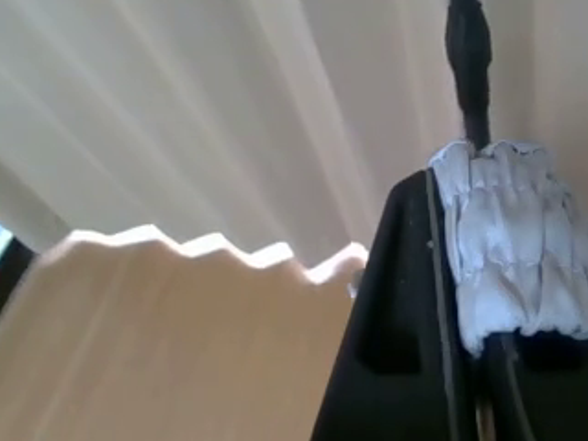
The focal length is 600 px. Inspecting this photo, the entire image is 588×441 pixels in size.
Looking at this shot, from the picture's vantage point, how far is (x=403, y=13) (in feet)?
2.300

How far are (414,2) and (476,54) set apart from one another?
11.06 inches

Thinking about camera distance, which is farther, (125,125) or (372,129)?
(125,125)

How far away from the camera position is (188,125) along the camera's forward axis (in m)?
1.053

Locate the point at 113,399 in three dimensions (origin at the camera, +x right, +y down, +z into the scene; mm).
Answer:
(-367, 372, 1337)

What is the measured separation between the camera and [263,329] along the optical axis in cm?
130.1

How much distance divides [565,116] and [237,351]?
0.823 metres

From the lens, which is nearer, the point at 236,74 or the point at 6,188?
the point at 236,74

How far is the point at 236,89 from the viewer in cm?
93.4

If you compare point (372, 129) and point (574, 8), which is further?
point (372, 129)

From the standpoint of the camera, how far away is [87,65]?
1006mm

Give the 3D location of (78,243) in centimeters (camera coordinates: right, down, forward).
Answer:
(-53.3, 5.6, 163.8)

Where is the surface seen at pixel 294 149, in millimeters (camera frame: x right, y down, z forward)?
(5, -122, 1039)

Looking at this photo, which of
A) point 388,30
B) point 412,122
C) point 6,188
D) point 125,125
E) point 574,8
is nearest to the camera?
point 574,8

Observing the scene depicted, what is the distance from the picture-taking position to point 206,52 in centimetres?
88.2

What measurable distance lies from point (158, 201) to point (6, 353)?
1.740 feet

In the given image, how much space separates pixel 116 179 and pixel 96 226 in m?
0.290

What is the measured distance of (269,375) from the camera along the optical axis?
4.051 feet

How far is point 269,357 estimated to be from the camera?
1.259 meters

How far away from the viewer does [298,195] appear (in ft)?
3.764

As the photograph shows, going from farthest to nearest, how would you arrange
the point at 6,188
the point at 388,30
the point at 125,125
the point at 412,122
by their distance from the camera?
1. the point at 6,188
2. the point at 125,125
3. the point at 412,122
4. the point at 388,30

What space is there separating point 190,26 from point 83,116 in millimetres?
395

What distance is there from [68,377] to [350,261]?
2.170 feet
